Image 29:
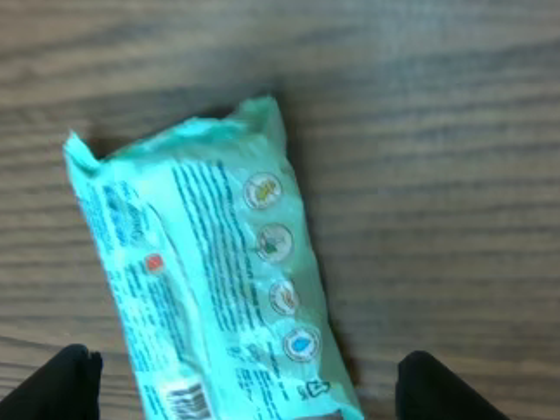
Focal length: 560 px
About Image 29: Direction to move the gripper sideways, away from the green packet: right.
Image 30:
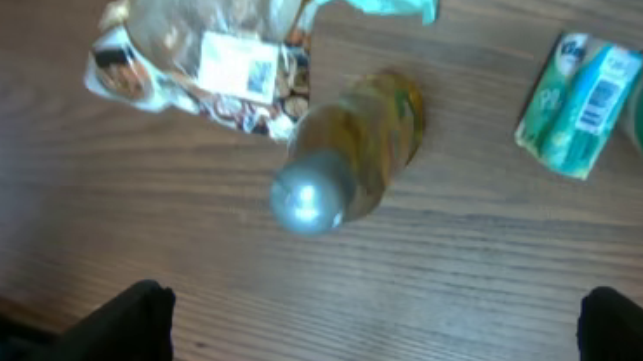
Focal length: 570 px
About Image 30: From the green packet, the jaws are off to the left as seen in the photo.
